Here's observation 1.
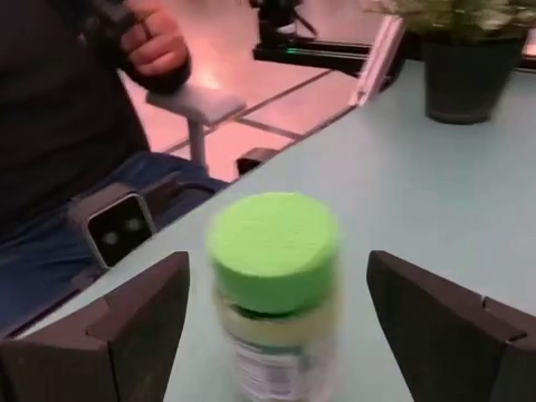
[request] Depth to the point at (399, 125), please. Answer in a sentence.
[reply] From where the picture was taken, the point at (399, 125) is about 37.3 cm away.
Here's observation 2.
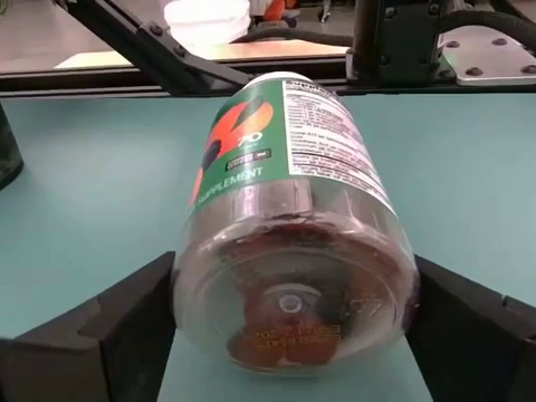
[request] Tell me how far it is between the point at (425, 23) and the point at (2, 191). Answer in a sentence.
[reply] The estimated distance from the point at (2, 191) to the point at (425, 23) is 25.8 cm.
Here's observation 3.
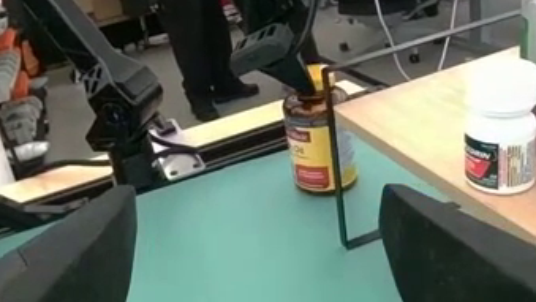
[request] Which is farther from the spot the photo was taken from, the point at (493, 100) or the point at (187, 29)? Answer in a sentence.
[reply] Of the point at (493, 100) and the point at (187, 29), the more distant from the viewpoint is the point at (187, 29).
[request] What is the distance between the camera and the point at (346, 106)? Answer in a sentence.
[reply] The camera sees the point at (346, 106) at a depth of 42.5 cm.
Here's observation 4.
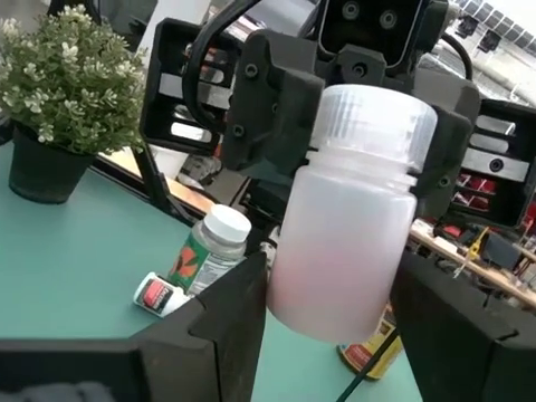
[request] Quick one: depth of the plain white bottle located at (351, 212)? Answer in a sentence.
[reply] In camera coordinates, the plain white bottle located at (351, 212) has a depth of 8.3 cm.
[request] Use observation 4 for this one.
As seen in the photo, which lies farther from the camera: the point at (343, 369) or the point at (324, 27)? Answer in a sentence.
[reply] When the point at (343, 369) and the point at (324, 27) are compared by camera distance, the farther is the point at (343, 369).
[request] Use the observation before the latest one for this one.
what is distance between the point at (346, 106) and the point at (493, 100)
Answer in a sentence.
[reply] As the crow flies, the point at (346, 106) to the point at (493, 100) is 16.3 cm.
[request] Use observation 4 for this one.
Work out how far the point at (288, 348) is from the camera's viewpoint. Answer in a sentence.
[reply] Along the camera's viewing axis, the point at (288, 348) is 42.7 cm out.
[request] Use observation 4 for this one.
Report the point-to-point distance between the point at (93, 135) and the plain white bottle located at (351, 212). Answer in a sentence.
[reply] From the point at (93, 135) to the plain white bottle located at (351, 212) it is 36.1 cm.
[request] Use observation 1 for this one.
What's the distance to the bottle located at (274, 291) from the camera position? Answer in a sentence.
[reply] The bottle located at (274, 291) appears at a camera distance of 10.6 cm.
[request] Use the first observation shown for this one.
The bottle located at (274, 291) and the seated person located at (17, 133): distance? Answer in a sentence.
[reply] The straight-line distance between the bottle located at (274, 291) and the seated person located at (17, 133) is 44.1 cm.
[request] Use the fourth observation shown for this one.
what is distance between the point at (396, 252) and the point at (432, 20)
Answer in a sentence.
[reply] distance from the point at (396, 252) to the point at (432, 20) is roughly 13.1 cm
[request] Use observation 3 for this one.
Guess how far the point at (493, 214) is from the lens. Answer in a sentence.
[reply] Relative to the camera, the point at (493, 214) sits at a depth of 28.1 cm.
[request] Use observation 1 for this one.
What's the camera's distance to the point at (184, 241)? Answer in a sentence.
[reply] Relative to the camera, the point at (184, 241) sits at a depth of 26.0 cm.
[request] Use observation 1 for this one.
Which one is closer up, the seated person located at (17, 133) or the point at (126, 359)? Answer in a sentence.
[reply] Comparing how far the seated person located at (17, 133) and the point at (126, 359) are from the camera, the nearer is the point at (126, 359).
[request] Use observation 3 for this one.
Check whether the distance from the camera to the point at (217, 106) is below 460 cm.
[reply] yes
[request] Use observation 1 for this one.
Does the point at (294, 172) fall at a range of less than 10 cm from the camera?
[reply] no
